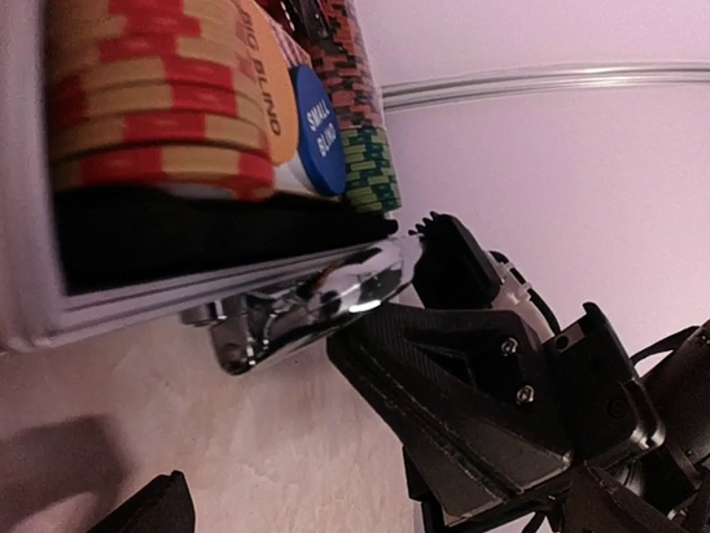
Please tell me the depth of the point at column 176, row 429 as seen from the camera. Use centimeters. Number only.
12.5
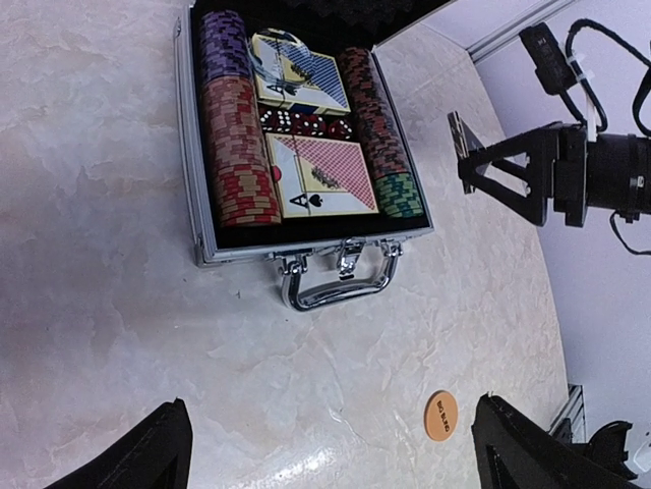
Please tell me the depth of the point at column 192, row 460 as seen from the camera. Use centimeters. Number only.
17.8
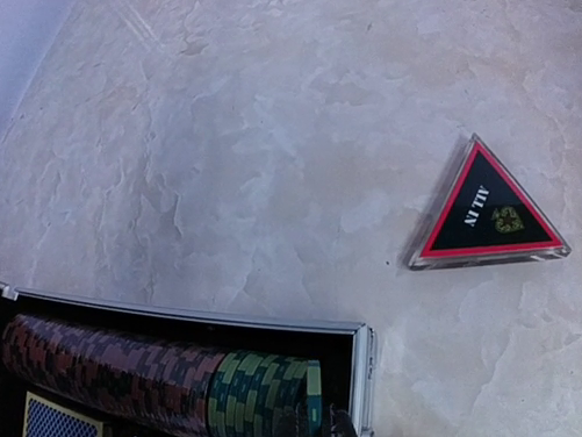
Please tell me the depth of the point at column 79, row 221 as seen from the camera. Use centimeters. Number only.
25.3
